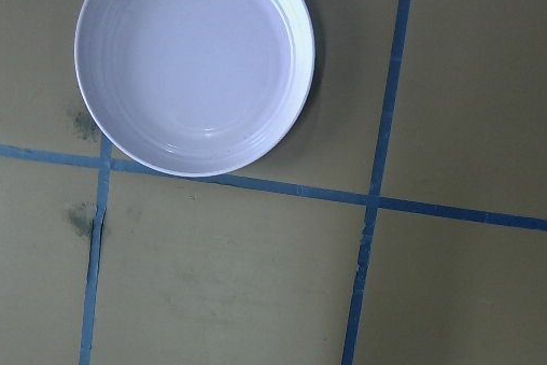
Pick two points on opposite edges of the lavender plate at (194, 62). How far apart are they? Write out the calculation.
True size: about 20.0 cm
Opposite edges: (75, 68), (314, 68)
Size in pixels = 314 - 75 = 239 px
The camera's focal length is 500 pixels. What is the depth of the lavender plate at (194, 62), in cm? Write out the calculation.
Depth = focal length * true size / size in pixels = 500 * 20.0 / 239 = 41.8 cm
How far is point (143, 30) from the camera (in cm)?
42.9
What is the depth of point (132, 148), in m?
0.423
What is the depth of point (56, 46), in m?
0.441
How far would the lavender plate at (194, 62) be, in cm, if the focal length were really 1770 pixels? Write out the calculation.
Depth = focal length * true size / size in pixels = 1770 * 20.0 / 239 = 148.1 cm
